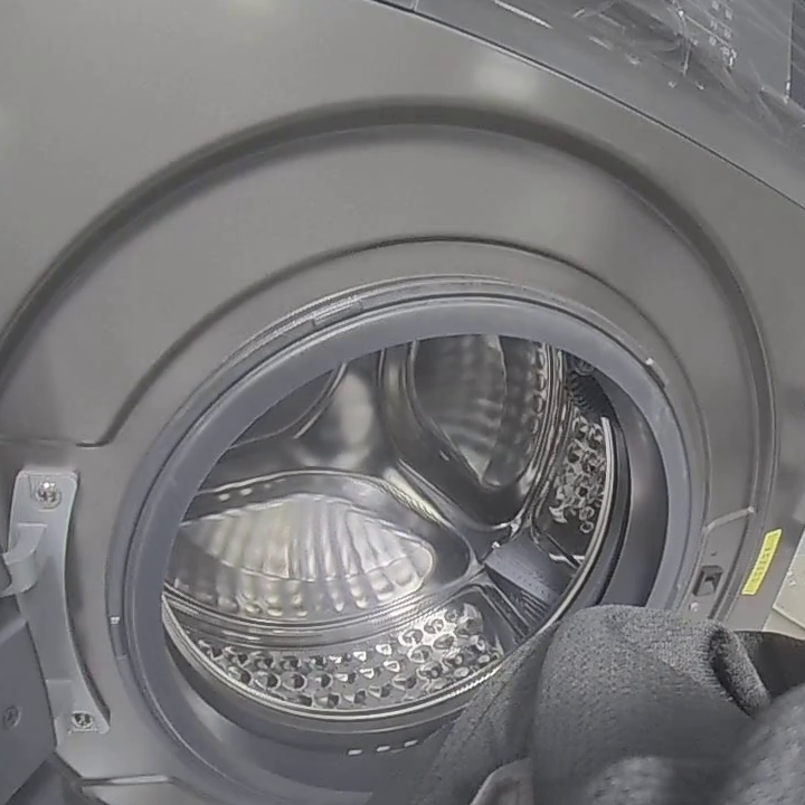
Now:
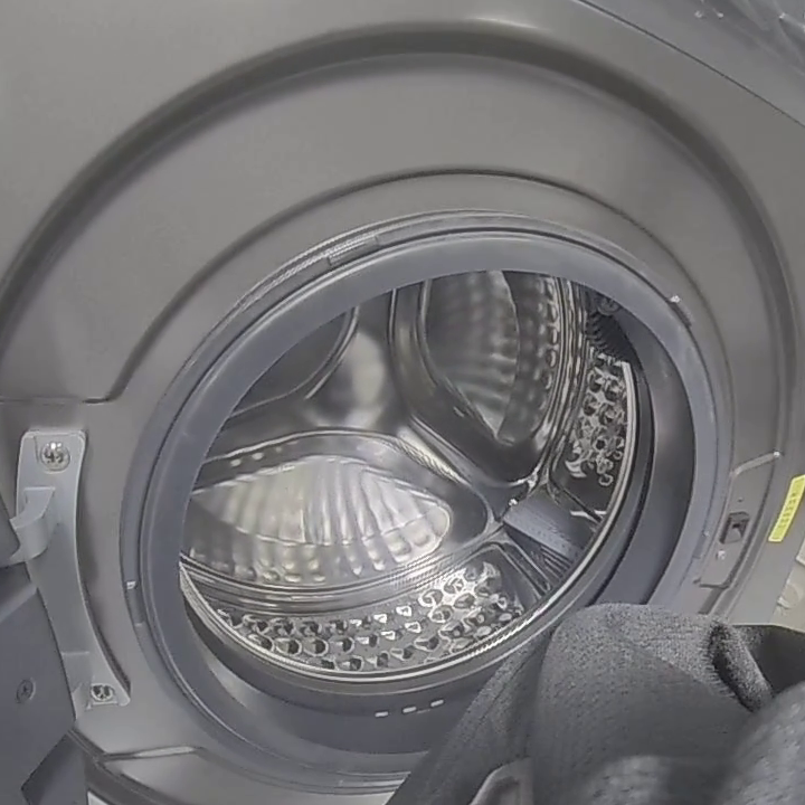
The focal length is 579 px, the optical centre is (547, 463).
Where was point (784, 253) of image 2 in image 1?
[760, 316]
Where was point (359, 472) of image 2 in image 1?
[345, 511]
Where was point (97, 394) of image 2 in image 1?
[91, 438]
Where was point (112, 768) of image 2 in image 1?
[89, 793]
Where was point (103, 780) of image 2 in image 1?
[80, 804]
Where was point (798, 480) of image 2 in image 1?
[772, 535]
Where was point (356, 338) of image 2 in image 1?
[345, 380]
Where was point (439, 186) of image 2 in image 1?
[425, 251]
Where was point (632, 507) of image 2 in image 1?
[607, 558]
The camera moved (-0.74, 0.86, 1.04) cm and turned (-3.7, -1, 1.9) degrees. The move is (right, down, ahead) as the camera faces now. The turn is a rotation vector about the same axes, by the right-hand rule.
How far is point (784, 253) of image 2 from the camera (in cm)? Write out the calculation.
In image 1: (760, 316)
Lens distortion: too large to triangulate
Depth by eye: about 30.5 cm
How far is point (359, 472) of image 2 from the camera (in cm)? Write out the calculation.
In image 1: (345, 511)
Lens distortion: small
With the camera's turn undone = (345, 511) rotated by (3.7, 1, -1.9) degrees = (358, 480)
Parallax in y = 480 - 472 = 8 px, too small to triangulate
Depth by eye: about 55.8 cm
